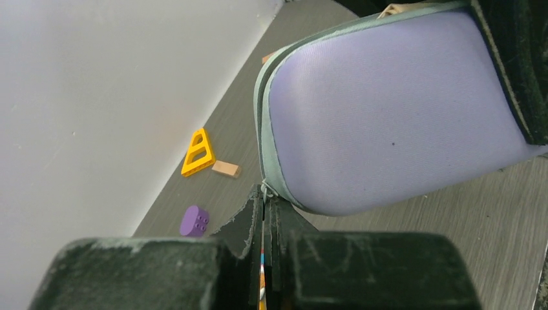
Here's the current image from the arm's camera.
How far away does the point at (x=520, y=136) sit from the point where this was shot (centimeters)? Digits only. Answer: 11.3
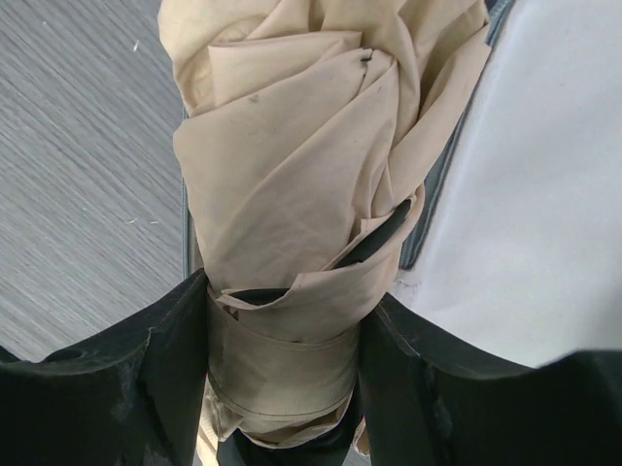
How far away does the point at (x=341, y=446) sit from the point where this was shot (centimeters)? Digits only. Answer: 12.8
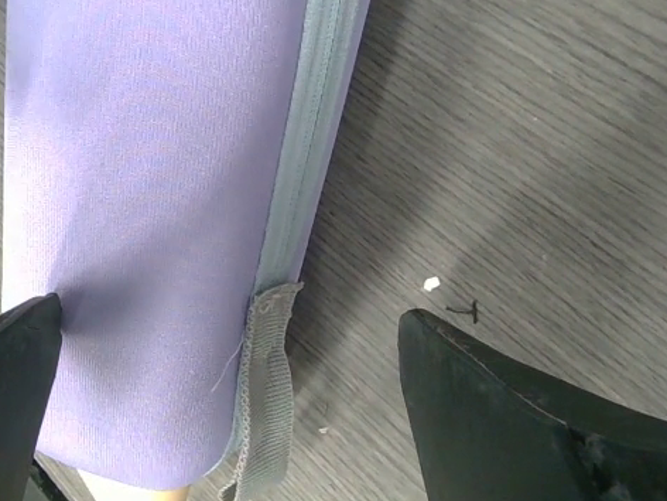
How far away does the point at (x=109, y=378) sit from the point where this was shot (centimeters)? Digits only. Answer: 14.3
